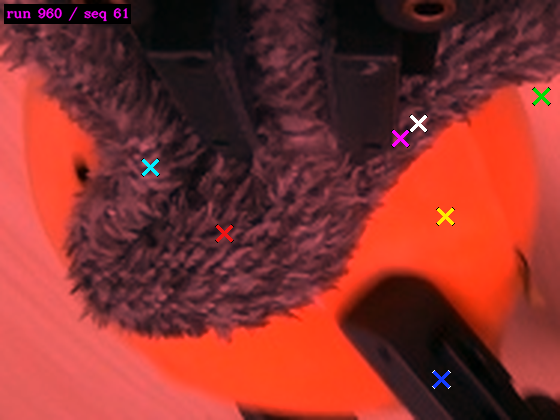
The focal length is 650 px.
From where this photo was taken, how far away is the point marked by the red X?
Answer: about 9.1 centimetres
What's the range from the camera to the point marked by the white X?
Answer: about 8.8 centimetres
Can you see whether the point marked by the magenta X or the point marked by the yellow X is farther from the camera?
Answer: the point marked by the yellow X
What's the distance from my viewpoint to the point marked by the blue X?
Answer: about 13.5 centimetres
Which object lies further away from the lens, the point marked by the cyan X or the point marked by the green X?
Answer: the point marked by the green X
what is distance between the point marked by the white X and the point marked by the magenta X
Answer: about 0.3 centimetres
